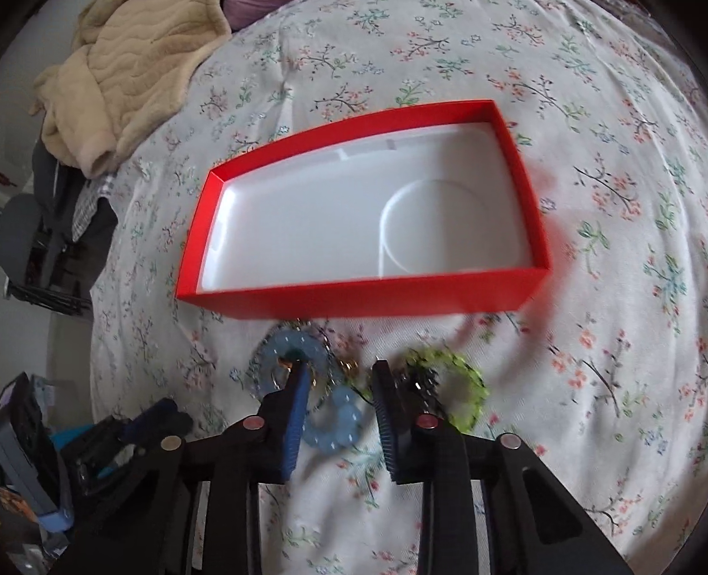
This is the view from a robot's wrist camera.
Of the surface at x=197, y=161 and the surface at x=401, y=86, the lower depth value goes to the surface at x=401, y=86.
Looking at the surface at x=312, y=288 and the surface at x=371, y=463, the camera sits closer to the surface at x=312, y=288.
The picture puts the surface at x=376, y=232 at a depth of 0.128 m.
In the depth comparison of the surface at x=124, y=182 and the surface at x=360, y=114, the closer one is the surface at x=360, y=114.
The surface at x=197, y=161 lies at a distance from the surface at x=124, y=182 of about 0.372 m.
